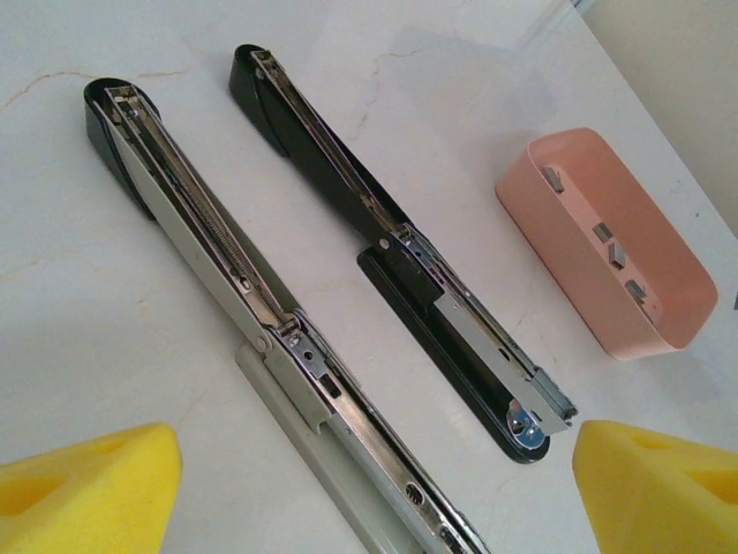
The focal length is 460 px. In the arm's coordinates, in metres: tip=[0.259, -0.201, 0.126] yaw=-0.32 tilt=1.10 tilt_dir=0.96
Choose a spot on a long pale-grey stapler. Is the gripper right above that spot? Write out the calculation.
Long pale-grey stapler: at (231, 300)
Going straight down, the gripper lands at: (240, 503)
Gap right in the picture ≈ -0.020 m
Gap up in the picture ≈ 0.073 m
Picture right, in the arm's axes = (cos(yaw), sin(yaw)) = (cos(-0.32), sin(-0.32)) = (0.949, -0.315)
Picture up, in the arm's axes = (-sin(yaw), cos(yaw)) = (0.315, 0.949)
Move = gap right × picture right + gap up × picture up = -0.020 × (0.949, -0.315) + 0.073 × (0.315, 0.949) = (0.004, 0.076) m
New position = tip + move = (0.259, -0.201) + (0.004, 0.076) = (0.263, -0.125) m
Distance to move = √(0.004² + 0.076²) = 0.076 m
Lined up (within 0.02 m)? 0.076 ≥ 0.02, so no
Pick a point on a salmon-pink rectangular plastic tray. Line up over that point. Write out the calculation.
Salmon-pink rectangular plastic tray: at (675, 294)
Going straight down, the gripper lands at: (240, 503)
Gap right in the picture ≈ 0.338 m
Gap up in the picture ≈ 0.172 m
Picture right, in the arm's axes = (cos(yaw), sin(yaw)) = (cos(-0.32), sin(-0.32)) = (0.949, -0.315)
Picture up, in the arm's axes = (-sin(yaw), cos(yaw)) = (0.315, 0.949)
Move = gap right × picture right + gap up × picture up = 0.338 × (0.949, -0.315) + 0.172 × (0.315, 0.949) = (0.375, 0.057) m
New position = tip + move = (0.259, -0.201) + (0.375, 0.057) = (0.634, -0.144) m
Distance to move = √(0.375² + 0.057²) = 0.379 m
Lined up before the move (within 0.02 m)? 0.379 ≥ 0.02, so no
